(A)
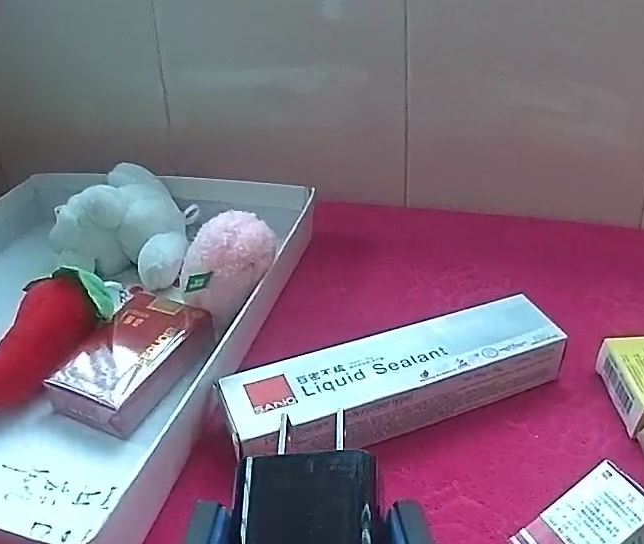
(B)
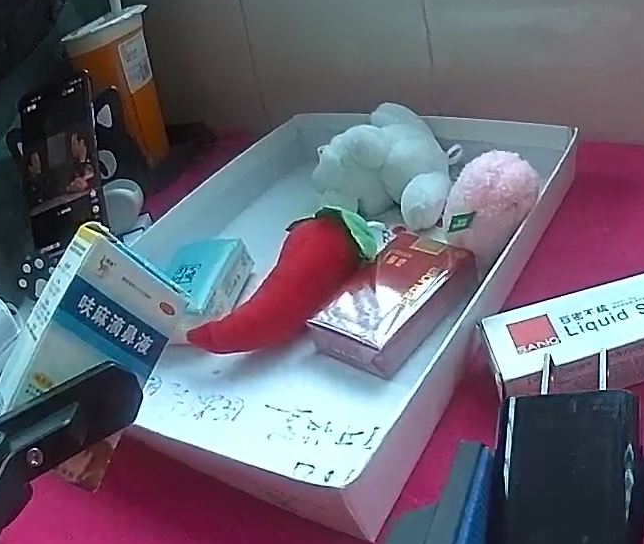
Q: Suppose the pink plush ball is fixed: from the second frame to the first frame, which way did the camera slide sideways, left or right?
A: right
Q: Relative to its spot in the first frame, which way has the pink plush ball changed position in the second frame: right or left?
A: right
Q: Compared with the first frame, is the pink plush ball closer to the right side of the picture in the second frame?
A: yes
